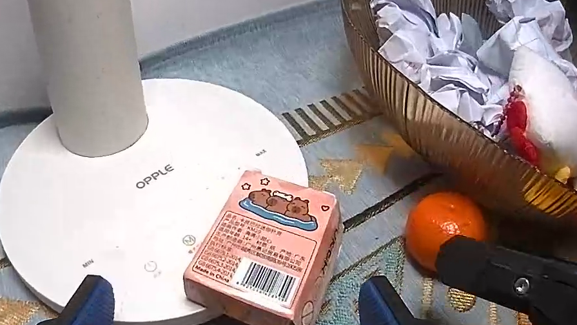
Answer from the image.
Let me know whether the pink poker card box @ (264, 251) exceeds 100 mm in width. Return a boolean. false
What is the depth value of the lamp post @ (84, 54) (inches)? I'd estimate 6.1 in.
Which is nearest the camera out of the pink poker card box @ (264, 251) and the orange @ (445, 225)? Closer: the pink poker card box
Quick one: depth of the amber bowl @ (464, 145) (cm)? 14.1 cm, roughly.
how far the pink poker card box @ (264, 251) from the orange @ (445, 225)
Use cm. I'd say 8.5 cm.
